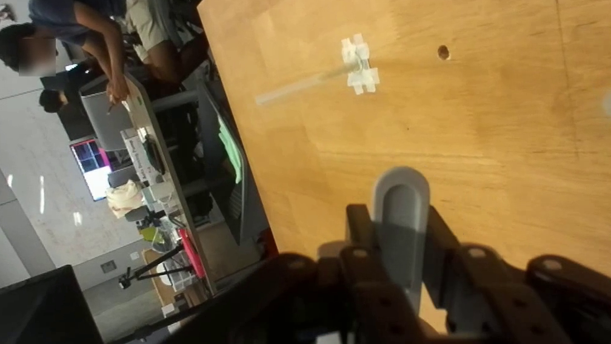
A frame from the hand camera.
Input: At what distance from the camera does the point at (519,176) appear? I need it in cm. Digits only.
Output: 26.4
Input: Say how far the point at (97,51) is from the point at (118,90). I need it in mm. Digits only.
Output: 242
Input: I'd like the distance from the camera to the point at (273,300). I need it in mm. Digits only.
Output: 104
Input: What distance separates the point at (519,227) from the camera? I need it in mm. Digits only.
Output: 279
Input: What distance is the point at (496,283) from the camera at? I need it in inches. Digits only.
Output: 4.3
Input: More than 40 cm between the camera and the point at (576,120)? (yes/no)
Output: No
